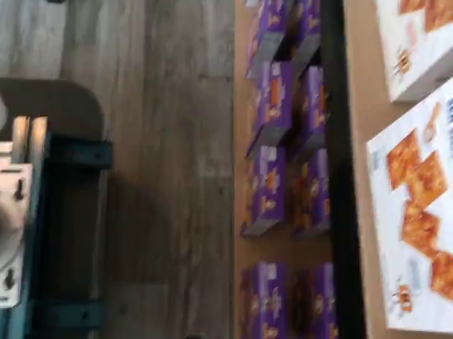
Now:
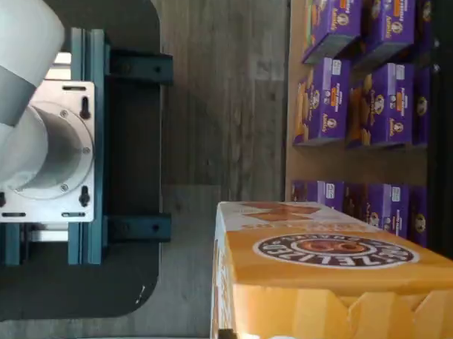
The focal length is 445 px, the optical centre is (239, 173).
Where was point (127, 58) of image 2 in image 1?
[66, 145]
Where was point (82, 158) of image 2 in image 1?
[10, 239]
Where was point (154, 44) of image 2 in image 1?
[95, 133]
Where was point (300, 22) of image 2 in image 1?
[242, 123]
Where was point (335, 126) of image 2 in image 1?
[273, 207]
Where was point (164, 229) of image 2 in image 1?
[94, 316]
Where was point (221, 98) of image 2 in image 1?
[170, 194]
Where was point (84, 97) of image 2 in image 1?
[21, 179]
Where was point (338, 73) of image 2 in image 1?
[274, 158]
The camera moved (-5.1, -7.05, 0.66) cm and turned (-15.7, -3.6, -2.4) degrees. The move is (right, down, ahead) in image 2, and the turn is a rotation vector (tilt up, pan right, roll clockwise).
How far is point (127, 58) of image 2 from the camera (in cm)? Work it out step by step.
In image 1: (66, 145)
Lens distortion: small
With the camera's turn undone = (66, 145) rotated by (15.7, 3.6, 2.4) degrees = (92, 12)
Parallax in y = 12 - 58 = -46 px
Pixels from centre = 12 - 173 = -161 px
Depth = (focal length × move down - pixels from centre × move ahead) / parallax = (445 × (-7.05) - (-161) × 0.66) / (-46) = (-3137.25 - (-106.26)) / (-46) = -3030.99 / (-46) = 65.9 cm
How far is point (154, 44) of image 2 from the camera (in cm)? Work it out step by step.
In image 1: (95, 133)
Lens distortion: small
With the camera's turn undone = (95, 133) rotated by (15.7, 3.6, 2.4) degrees = (121, 0)
Parallax in y = 0 - 44 = -44 px
Pixels from centre = 0 - 173 = -173 px
Depth = (focal length × move down - pixels from centre × move ahead) / parallax = (445 × (-7.05) - (-173) × 0.66) / (-44) = (-3137.25 - (-114.18)) / (-44) = -3023.07 / (-44) = 68.7 cm
